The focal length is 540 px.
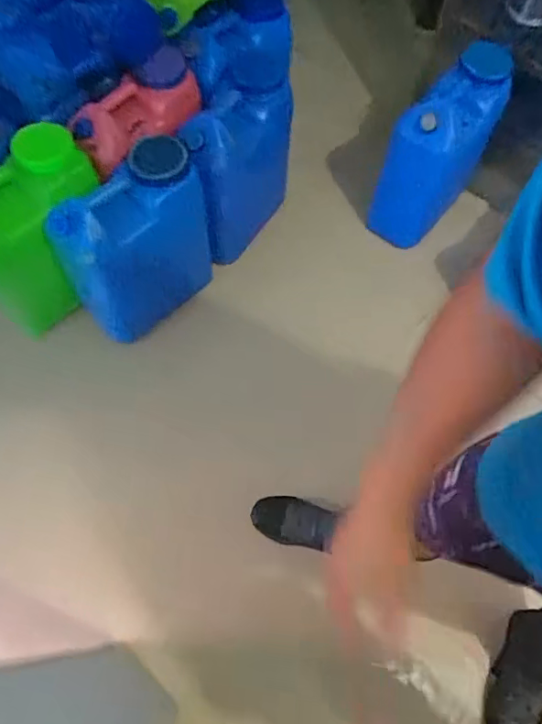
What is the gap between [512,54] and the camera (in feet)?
3.941

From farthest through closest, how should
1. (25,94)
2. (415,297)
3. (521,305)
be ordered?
1. (415,297)
2. (25,94)
3. (521,305)

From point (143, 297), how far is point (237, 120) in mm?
456

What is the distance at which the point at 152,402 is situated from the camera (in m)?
1.408

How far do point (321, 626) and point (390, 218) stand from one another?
43.54 inches

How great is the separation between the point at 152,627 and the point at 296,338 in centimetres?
87.1

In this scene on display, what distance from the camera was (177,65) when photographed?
1.160 metres

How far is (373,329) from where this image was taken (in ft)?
5.172

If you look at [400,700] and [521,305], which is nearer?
[521,305]

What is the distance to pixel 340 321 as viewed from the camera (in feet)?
5.072

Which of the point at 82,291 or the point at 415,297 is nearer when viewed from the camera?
the point at 82,291

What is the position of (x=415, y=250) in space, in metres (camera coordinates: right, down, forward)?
(0.411, -0.317, 1.535)

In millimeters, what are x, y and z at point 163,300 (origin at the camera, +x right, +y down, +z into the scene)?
(-265, -152, 1327)

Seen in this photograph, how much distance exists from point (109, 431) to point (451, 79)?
46.79 inches

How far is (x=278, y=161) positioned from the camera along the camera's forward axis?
4.189ft

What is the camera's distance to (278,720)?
1335mm

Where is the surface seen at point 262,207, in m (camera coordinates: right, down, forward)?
(-0.021, -0.381, 1.330)

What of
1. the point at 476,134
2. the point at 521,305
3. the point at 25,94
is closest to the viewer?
the point at 521,305

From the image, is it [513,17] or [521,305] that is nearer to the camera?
[521,305]

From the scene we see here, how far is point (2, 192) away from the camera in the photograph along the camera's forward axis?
111.8 cm

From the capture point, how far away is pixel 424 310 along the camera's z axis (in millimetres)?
1592

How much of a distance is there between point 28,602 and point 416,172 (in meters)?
1.479

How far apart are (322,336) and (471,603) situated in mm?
781
